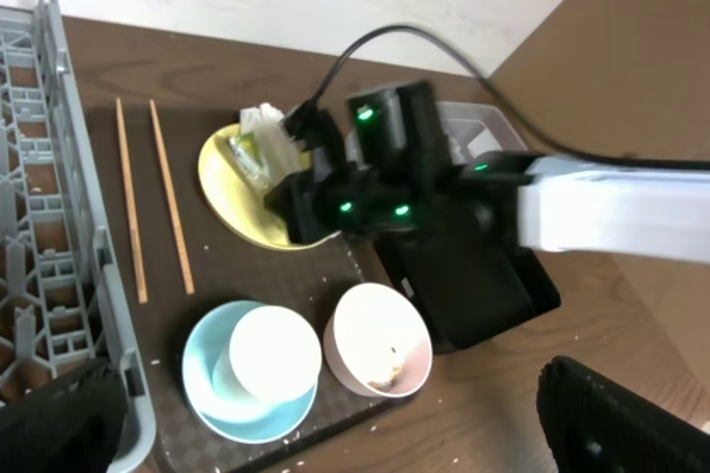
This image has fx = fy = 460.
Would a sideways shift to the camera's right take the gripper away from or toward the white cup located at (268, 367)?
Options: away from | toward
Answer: away from
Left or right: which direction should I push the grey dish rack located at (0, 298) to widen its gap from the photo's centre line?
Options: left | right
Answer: left
